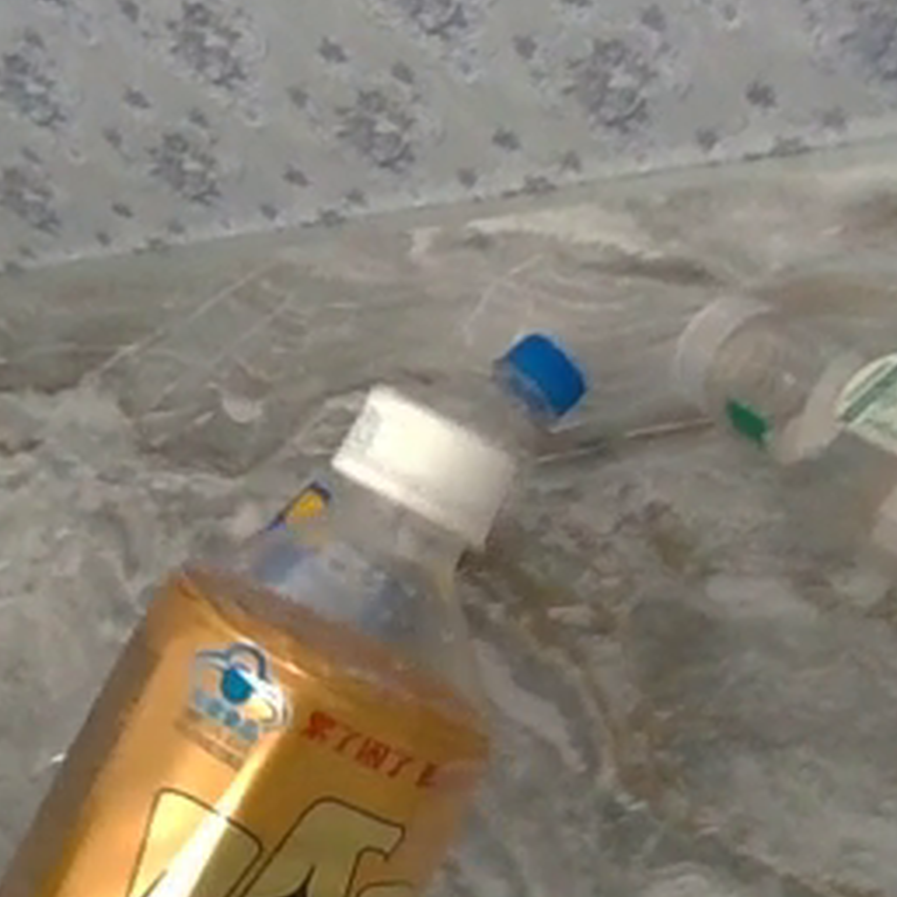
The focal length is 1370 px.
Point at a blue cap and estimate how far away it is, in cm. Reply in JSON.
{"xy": [539, 371], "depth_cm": 48.1}
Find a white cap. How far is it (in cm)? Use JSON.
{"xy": [406, 455], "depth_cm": 23.8}
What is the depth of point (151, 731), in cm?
22.3
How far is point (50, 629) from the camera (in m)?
0.582
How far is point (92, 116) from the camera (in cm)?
69.0
